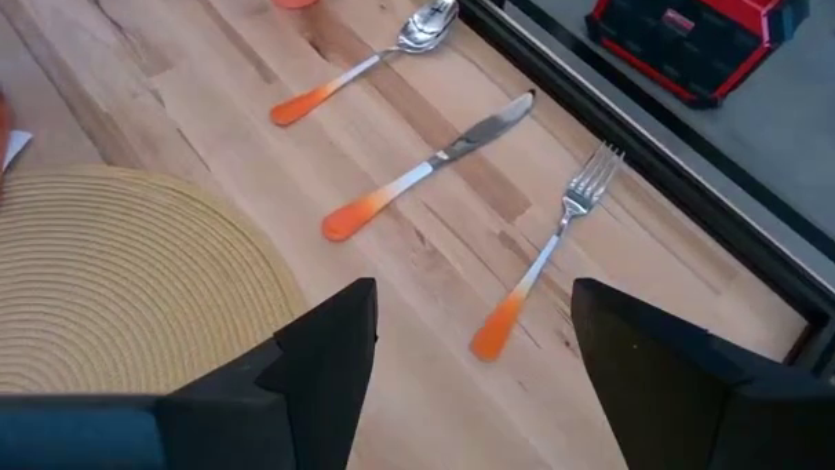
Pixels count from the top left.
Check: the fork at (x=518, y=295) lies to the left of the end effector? no
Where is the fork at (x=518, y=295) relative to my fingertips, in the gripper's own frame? right 48 mm / down 111 mm / forward 199 mm
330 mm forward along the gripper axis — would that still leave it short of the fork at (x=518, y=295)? no
